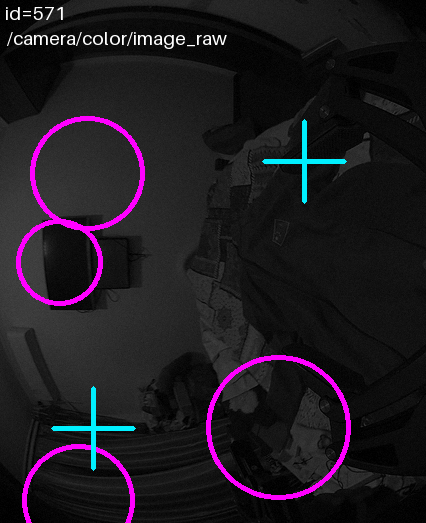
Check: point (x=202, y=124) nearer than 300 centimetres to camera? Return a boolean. True
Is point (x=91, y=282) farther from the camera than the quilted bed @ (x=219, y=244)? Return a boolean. True
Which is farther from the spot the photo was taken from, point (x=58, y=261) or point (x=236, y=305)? Point (x=58, y=261)
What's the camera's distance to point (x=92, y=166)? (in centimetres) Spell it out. One hundred twenty-six centimetres
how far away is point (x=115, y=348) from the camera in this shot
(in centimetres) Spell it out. One hundred fifty-three centimetres
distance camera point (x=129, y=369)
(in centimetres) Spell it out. One hundred sixty centimetres
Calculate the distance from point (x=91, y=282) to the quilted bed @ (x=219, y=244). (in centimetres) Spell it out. One hundred sixteen centimetres
